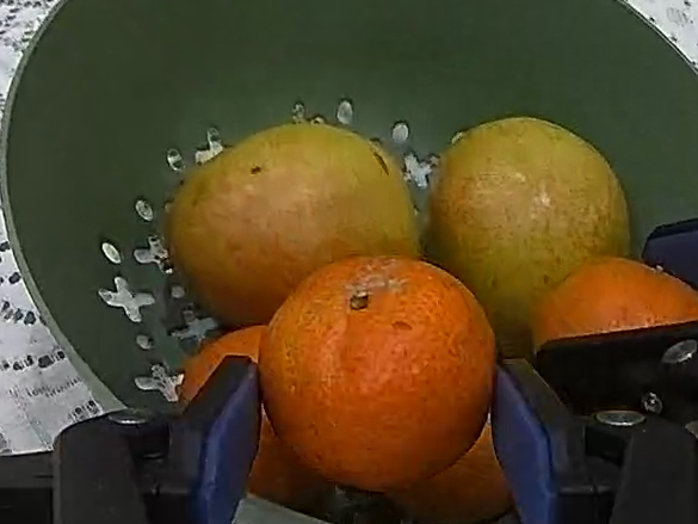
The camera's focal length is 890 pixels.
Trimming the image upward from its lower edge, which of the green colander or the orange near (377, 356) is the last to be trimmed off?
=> the green colander
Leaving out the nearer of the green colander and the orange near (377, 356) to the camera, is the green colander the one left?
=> yes
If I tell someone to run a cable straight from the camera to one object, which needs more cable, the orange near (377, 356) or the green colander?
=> the green colander
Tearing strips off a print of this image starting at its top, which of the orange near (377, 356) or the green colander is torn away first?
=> the green colander
